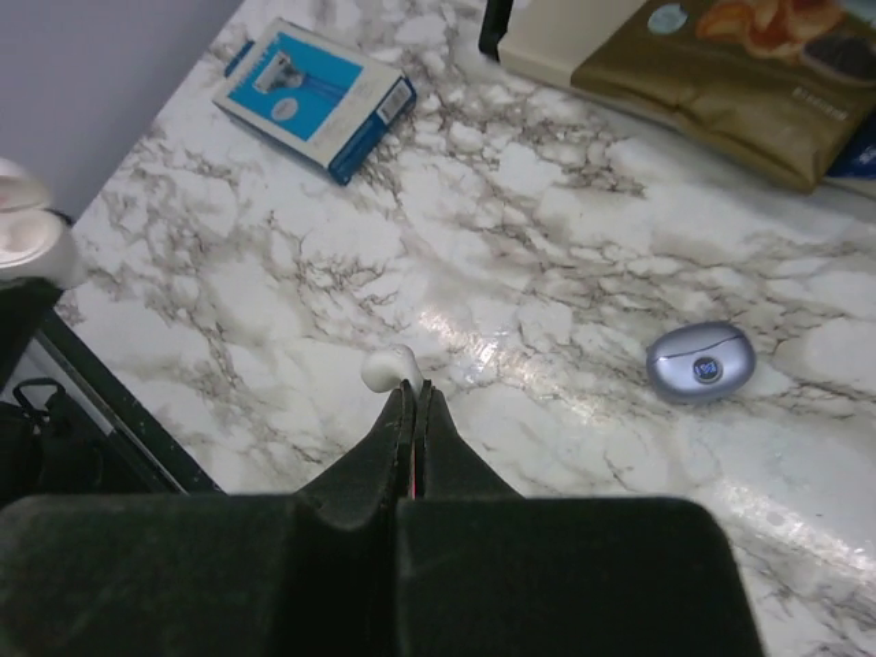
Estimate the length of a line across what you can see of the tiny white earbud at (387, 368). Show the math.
Actual span ≈ 1.7 cm
Opposite edges: (361, 367), (419, 370)
Apparent span = √((419 - 361)² + (370 - 367)²) = 58 px
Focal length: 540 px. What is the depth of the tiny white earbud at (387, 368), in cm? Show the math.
Distance = focal length · actual span / apparent span = 540 · 1.7 / 58 = 15.8 cm
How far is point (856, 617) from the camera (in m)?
0.288
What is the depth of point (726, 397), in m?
0.341
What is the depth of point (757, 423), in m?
0.331
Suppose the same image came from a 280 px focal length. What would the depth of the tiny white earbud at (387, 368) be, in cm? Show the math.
Distance = focal length · actual span / apparent span = 280 · 1.7 / 58 = 8.2 cm
